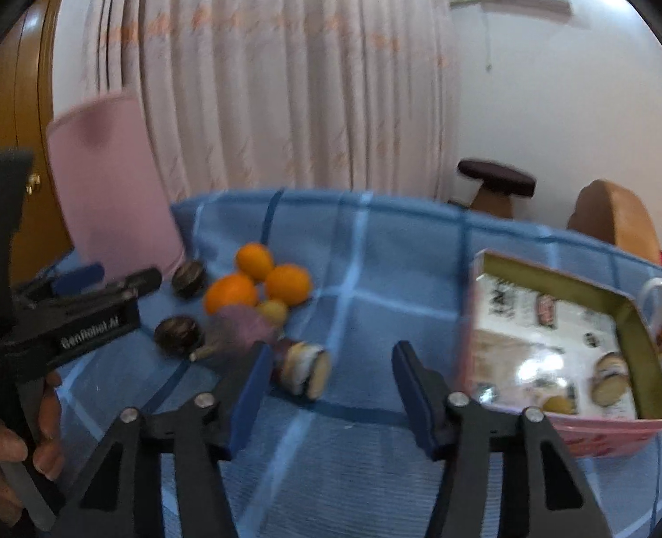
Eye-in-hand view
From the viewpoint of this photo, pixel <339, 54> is 0.976 m away.
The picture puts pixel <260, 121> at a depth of 0.998 m.
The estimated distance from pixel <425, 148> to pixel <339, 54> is 1.097 m.
